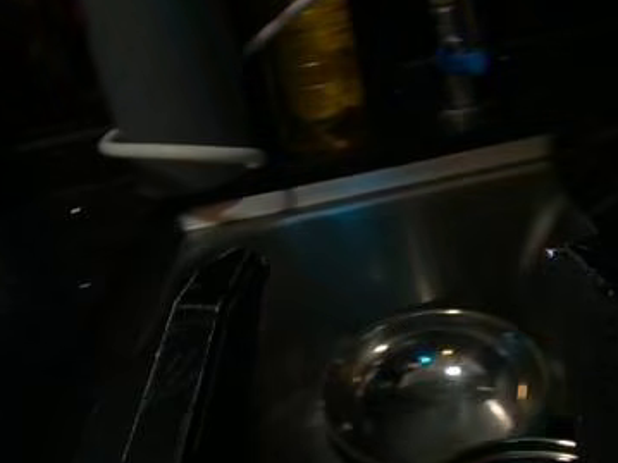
- nearer the camera, the spot at pixel 202,326 or the spot at pixel 381,210: the spot at pixel 202,326
- nearer the camera, the spot at pixel 615,310 or the spot at pixel 472,339: the spot at pixel 615,310
- the spot at pixel 138,62 depth value: 530 mm
- the spot at pixel 179,410 to the spot at pixel 202,326 dist: 12 mm
- the spot at pixel 138,62 to the spot at pixel 615,310 straight line: 497 mm
- the spot at pixel 525,240 range from camera: 557 mm
